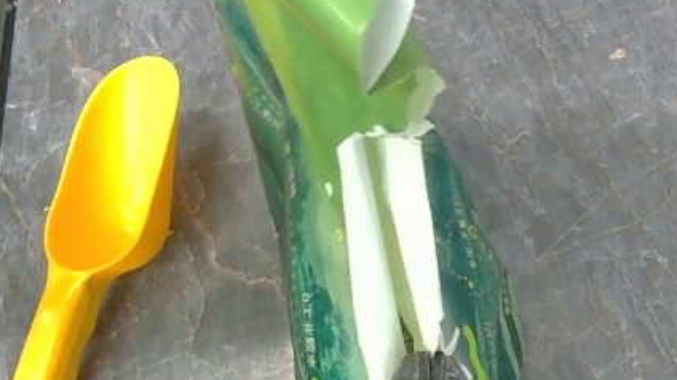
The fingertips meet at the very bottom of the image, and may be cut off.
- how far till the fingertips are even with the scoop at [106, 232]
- 17 cm
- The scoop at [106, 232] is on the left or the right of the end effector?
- left
